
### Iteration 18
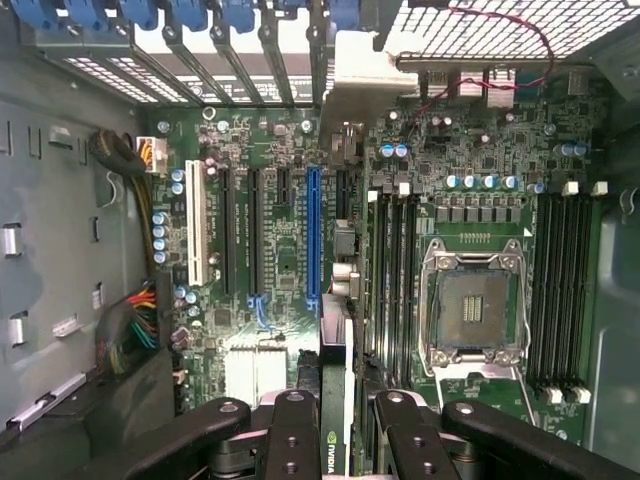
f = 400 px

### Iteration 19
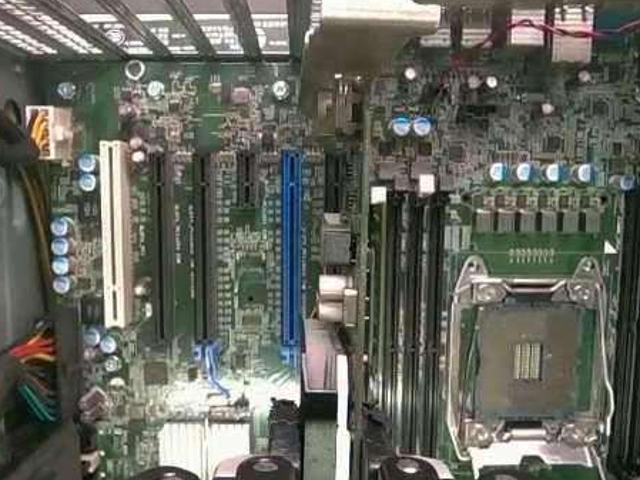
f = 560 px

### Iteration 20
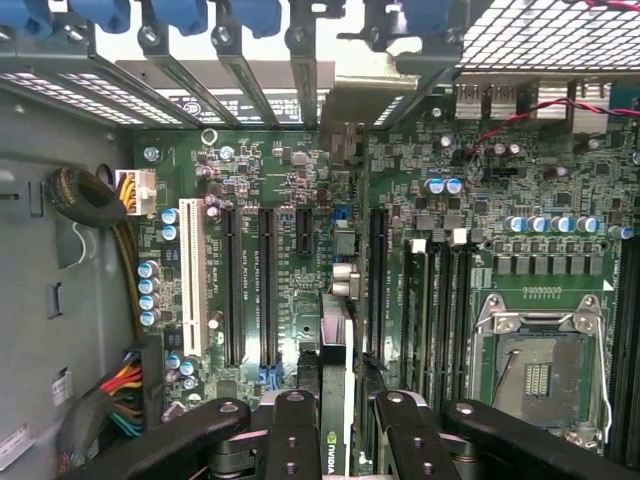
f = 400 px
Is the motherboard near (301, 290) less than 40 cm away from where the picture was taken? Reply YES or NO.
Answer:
YES
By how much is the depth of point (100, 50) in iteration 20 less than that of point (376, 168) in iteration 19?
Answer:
15.4 cm
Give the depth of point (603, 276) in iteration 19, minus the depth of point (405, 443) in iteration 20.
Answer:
19.3 cm
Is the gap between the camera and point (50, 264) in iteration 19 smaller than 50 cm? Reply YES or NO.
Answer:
YES
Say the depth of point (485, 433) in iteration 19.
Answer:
27.5 cm
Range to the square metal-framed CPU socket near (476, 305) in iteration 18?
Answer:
28.6 cm
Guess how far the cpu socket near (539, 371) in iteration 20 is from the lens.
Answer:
22.8 cm
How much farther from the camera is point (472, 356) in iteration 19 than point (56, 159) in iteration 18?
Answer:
8.4 cm
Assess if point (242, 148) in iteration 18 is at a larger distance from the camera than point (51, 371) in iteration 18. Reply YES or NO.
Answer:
YES
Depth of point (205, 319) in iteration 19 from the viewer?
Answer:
26.8 cm
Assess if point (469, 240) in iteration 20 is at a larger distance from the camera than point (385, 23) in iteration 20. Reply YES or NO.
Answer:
YES
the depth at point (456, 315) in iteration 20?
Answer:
22.4 cm
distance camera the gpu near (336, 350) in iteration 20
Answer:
12.9 cm
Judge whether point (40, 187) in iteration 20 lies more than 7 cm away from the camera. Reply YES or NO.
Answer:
YES
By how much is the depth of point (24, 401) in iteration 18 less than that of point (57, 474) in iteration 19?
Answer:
6.1 cm
